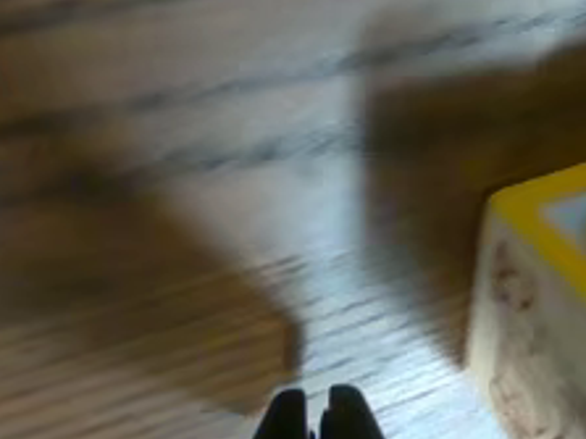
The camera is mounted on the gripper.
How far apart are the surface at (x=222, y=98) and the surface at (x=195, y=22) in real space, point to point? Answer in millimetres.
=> Roughly 8 millimetres.
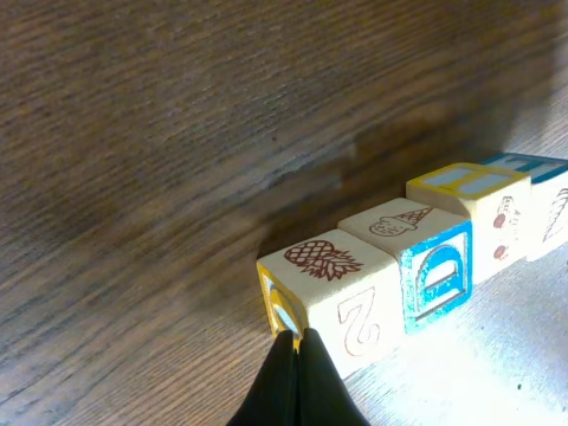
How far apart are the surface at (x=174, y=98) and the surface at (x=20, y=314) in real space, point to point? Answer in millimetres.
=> Roughly 63 millimetres.
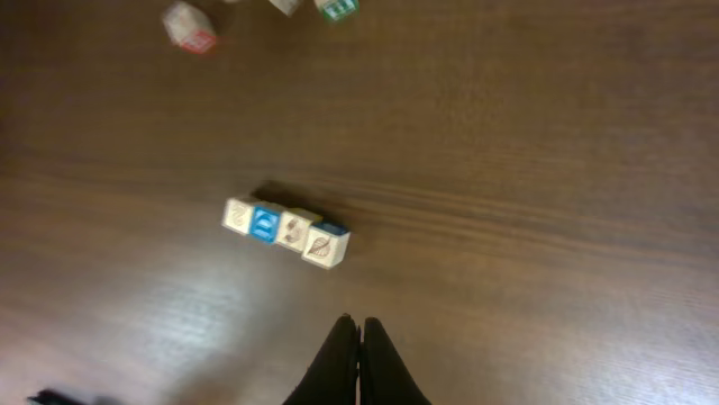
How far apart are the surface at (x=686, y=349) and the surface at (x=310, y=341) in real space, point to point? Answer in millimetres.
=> Roughly 308 millimetres.
